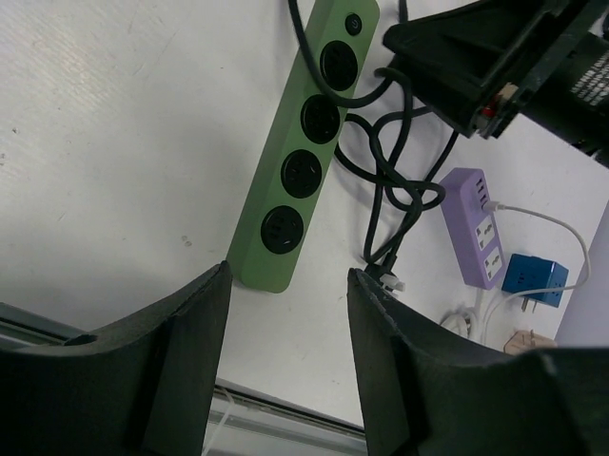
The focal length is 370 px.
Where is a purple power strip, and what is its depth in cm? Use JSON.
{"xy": [472, 228], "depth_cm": 42.7}
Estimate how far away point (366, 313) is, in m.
0.107
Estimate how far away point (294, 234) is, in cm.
28.8
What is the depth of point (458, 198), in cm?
41.0
